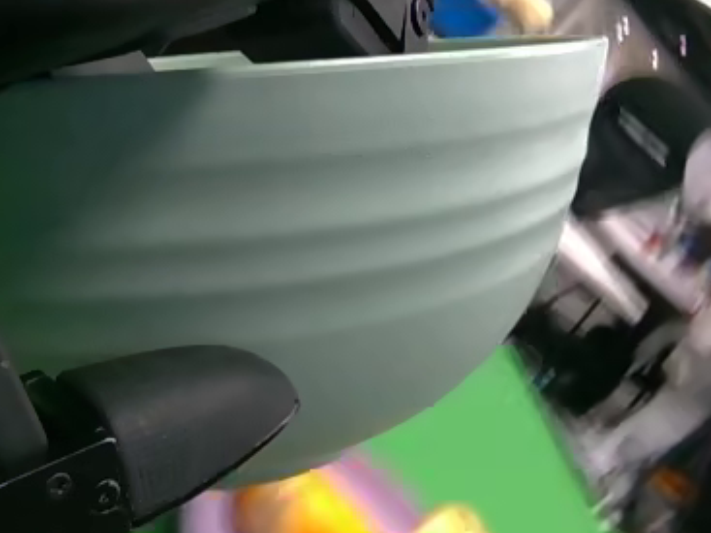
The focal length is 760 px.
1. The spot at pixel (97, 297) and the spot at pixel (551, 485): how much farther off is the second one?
59.1 cm
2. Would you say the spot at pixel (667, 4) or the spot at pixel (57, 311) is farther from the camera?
the spot at pixel (667, 4)
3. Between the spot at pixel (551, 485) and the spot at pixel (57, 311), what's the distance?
65.0 cm
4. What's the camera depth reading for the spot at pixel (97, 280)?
8.9 cm
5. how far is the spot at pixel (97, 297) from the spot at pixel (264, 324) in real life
2.1 cm
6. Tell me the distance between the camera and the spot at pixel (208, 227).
8.9 cm
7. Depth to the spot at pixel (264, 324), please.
9.8 cm
